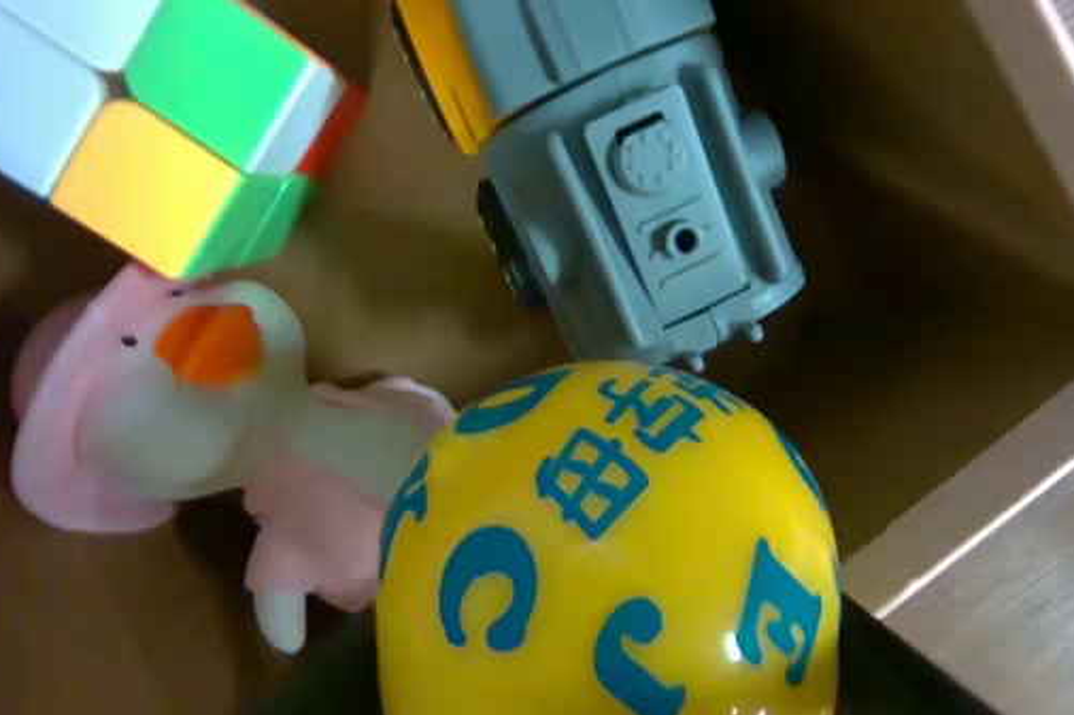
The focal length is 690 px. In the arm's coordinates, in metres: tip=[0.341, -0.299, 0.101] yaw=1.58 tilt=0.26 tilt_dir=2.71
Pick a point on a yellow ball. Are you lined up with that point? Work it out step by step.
Yellow ball: pixel (605, 564)
Going straight down, the gripper lands at: (572, 420)
Gap right in the picture ≈ -0.003 m
Gap up in the picture ≈ 0.022 m (measured parallel to the ground, though from here the point appears below the landing spot)
Picture right, in the arm's axes = (cos(yaw), sin(yaw)) = (cos(1.58), sin(1.58)) = (-0.009, 1.000)
Picture up, in the arm's axes = (-sin(yaw), cos(yaw)) = (-1.000, -0.009)
Move = gap right * picture right + gap up * picture up = -0.003 * (-0.009, 1.000) + 0.022 * (-1.000, -0.009) = (-0.022, -0.003) m
Target = tip + move = (0.341, -0.299) + (-0.022, -0.003) = (0.319, -0.302) m
Length of the move = sqrt((-0.022)^2 + (-0.003)^2) = 0.022 m
Lined up (within 0.02 m)? 0.022 >= 0.02, so no
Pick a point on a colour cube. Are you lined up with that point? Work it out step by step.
Colour cube: pixel (137, 107)
Going straight down, the gripper lands at: (572, 420)
Gap right in the picture ≈ -0.078 m
Gap up in the picture ≈ 0.075 m
Picture right, in the arm's axes = (cos(yaw), sin(yaw)) = (cos(1.58), sin(1.58)) = (-0.009, 1.000)
Picture up, in the arm's axes = (-sin(yaw), cos(yaw)) = (-1.000, -0.009)
Move = gap right * picture right + gap up * picture up = -0.078 * (-0.009, 1.000) + 0.075 * (-1.000, -0.009) = (-0.074, -0.079) m
Target = tip + move = (0.341, -0.299) + (-0.074, -0.079) = (0.267, -0.378) m
Length of the move = sqrt((-0.074)^2 + (-0.079)^2) = 0.108 m
Lined up (within 0.02 m)? 0.108 >= 0.02, so no
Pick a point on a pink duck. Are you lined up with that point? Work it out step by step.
Pink duck: pixel (169, 405)
Going straight down, the gripper lands at: (572, 420)
Gap right in the picture ≈ -0.083 m
Gap up in the picture ≈ 0.020 m
Picture right, in the arm's axes = (cos(yaw), sin(yaw)) = (cos(1.58), sin(1.58)) = (-0.009, 1.000)
Picture up, in the arm's axes = (-sin(yaw), cos(yaw)) = (-1.000, -0.009)
Move = gap right * picture right + gap up * picture up = -0.083 * (-0.009, 1.000) + 0.020 * (-1.000, -0.009) = (-0.019, -0.083) m
Target = tip + move = (0.341, -0.299) + (-0.019, -0.083) = (0.322, -0.382) m
Length of the move = sqrt((-0.019)^2 + (-0.083)^2) = 0.085 m
Lined up (within 0.02 m)? 0.085 >= 0.02, so no
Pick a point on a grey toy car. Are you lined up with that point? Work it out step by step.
Grey toy car: pixel (626, 181)
Going straight down, the gripper lands at: (572, 420)
Gap right in the picture ≈ 0.006 m
Gap up in the picture ≈ 0.062 m
Picture right, in the arm's axes = (cos(yaw), sin(yaw)) = (cos(1.58), sin(1.58)) = (-0.009, 1.000)
Picture up, in the arm's axes = (-sin(yaw), cos(yaw)) = (-1.000, -0.009)
Move = gap right * picture right + gap up * picture up = 0.006 * (-0.009, 1.000) + 0.062 * (-1.000, -0.009) = (-0.062, 0.005) m
Target = tip + move = (0.341, -0.299) + (-0.062, 0.005) = (0.279, -0.294) m
Length of the move = sqrt((-0.062)^2 + 0.005^2) = 0.062 m
Lined up (within 0.02 m)? 0.062 >= 0.02, so no
